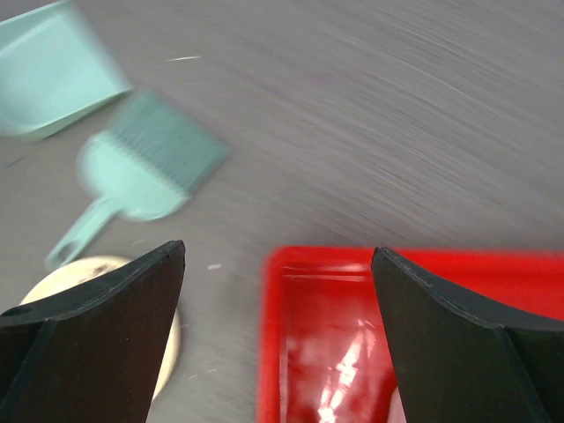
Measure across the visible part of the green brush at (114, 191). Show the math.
Physical span ≈ 19.8 cm
Endpoints: (48, 254), (191, 120)
Span in the image = √((191 − 48)² + (254 − 120)²) = 196 px
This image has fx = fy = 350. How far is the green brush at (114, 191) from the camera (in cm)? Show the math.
Depth = focal length × physical span ÷ span in the image = 350 × 19.8 ÷ 196 = 35.4 cm
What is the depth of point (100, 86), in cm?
38.2
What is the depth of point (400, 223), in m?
0.36
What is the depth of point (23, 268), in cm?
33.6
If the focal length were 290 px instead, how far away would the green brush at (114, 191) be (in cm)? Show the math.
Depth = focal length × physical span ÷ span in the image = 290 × 19.8 ÷ 196 = 29.3 cm
